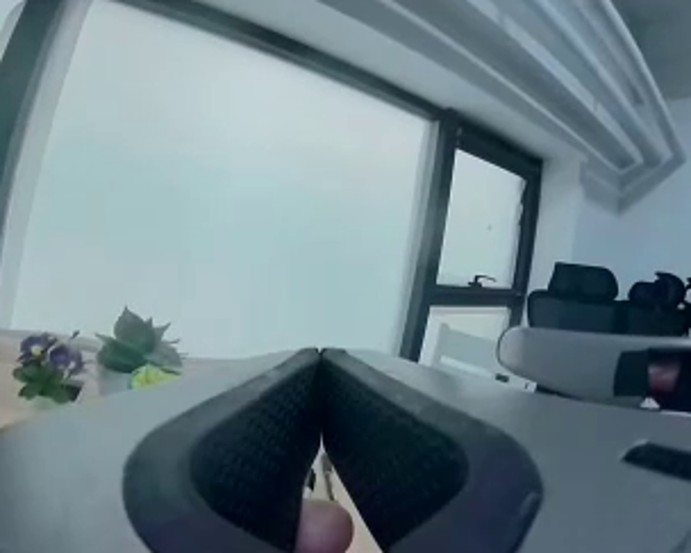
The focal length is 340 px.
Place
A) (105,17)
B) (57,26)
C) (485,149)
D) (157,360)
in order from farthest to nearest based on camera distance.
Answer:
1. (485,149)
2. (105,17)
3. (57,26)
4. (157,360)

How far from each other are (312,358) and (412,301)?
158.2cm

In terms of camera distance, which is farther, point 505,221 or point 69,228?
point 505,221

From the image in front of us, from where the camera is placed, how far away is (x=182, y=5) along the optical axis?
84.5 cm

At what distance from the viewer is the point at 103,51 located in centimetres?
80.3

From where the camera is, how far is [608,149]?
209.9 cm

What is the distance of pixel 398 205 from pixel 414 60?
0.664 m

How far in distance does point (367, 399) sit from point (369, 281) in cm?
147.2

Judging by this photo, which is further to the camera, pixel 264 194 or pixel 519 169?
pixel 519 169

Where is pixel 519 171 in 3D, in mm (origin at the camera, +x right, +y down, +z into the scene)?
(1085, -599, 1948)

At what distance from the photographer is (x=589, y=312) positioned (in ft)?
4.843

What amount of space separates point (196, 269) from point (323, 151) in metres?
0.678

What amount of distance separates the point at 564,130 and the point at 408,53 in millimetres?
1238

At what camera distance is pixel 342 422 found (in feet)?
0.347

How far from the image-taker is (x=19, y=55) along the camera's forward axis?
606 mm

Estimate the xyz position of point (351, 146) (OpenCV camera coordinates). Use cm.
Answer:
(3.0, -54.4, 137.6)

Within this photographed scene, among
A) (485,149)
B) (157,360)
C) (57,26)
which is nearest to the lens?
(157,360)

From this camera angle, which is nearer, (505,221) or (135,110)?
(135,110)

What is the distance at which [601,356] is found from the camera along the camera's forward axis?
0.136 meters

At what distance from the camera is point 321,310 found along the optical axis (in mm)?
1464

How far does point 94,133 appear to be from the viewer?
0.869m

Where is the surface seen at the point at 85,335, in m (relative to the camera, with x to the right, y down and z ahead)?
(-0.863, 0.244, 1.002)

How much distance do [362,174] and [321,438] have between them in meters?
1.408
